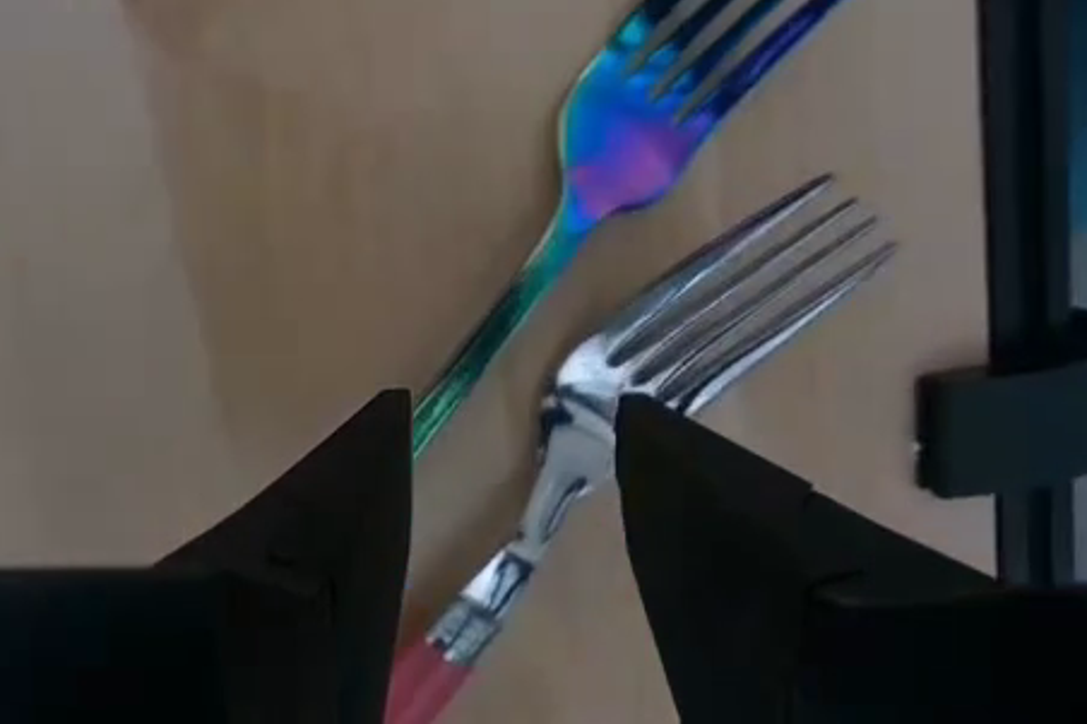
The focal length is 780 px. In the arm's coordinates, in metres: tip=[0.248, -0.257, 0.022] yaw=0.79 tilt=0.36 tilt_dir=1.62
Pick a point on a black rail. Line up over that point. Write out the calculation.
Black rail: at (1018, 220)
Going straight down, the gripper lands at: (474, 391)
Error right in the picture ≈ 0.120 m
Error up in the picture ≈ 0.030 m
Picture right, in the arm's axes = (cos(yaw), sin(yaw)) = (cos(0.79), sin(0.79)) = (0.704, 0.710)
Picture up, in the arm's axes = (-sin(yaw), cos(yaw)) = (-0.710, 0.704)
Move = error right · picture right + error up · picture up = 0.120 · (0.704, 0.710) + 0.030 · (-0.710, 0.704) = (0.063, 0.106) m
New position = tip + move = (0.248, -0.257) + (0.063, 0.106) = (0.311, -0.151) m
Length of the move = √(0.063² + 0.106²) = 0.123 m
Already lined up (within 0.02 m)? 0.123 ≥ 0.02, so no
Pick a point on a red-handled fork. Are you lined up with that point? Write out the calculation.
Red-handled fork: at (693, 328)
Going straight down, the gripper lands at: (474, 391)
Error right in the picture ≈ 0.043 m
Error up in the picture ≈ 0.009 m
Picture right, in the arm's axes = (cos(yaw), sin(yaw)) = (cos(0.79), sin(0.79)) = (0.704, 0.710)
Picture up, in the arm's axes = (-sin(yaw), cos(yaw)) = (-0.710, 0.704)
Move = error right · picture right + error up · picture up = 0.043 · (0.704, 0.710) + 0.009 · (-0.710, 0.704) = (0.024, 0.037) m
New position = tip + move = (0.248, -0.257) + (0.024, 0.037) = (0.272, -0.220) m
Length of the move = √(0.024² + 0.037²) = 0.044 m
Lined up (within 0.02 m)? 0.044 ≥ 0.02, so no
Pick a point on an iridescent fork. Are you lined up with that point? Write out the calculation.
Iridescent fork: at (631, 123)
Going straight down, the gripper lands at: (474, 391)
Error right in the picture ≈ 0.027 m
Error up in the picture ≈ 0.047 m
Picture right, in the arm's axes = (cos(yaw), sin(yaw)) = (cos(0.79), sin(0.79)) = (0.704, 0.710)
Picture up, in the arm's axes = (-sin(yaw), cos(yaw)) = (-0.710, 0.704)
Move = error right · picture right + error up · picture up = 0.027 · (0.704, 0.710) + 0.047 · (-0.710, 0.704) = (-0.014, 0.052) m
New position = tip + move = (0.248, -0.257) + (-0.014, 0.052) = (0.234, -0.205) m
Length of the move = √((-0.014)² + 0.052²) = 0.054 m
Lined up (within 0.02 m)? 0.054 ≥ 0.02, so no
